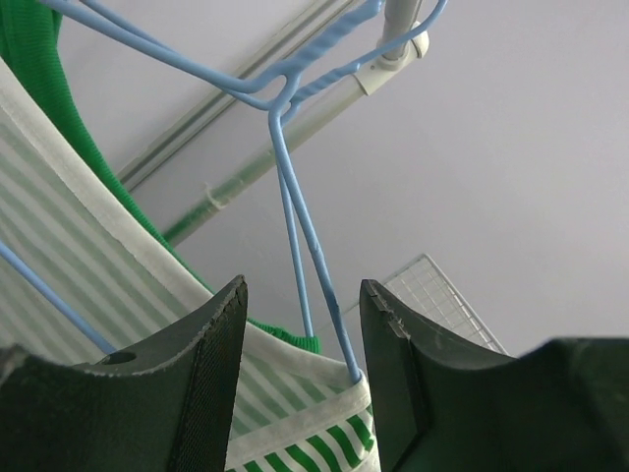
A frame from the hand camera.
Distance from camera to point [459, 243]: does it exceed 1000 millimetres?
Nope
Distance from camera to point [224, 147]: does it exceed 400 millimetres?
Yep
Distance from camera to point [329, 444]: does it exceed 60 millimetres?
Yep
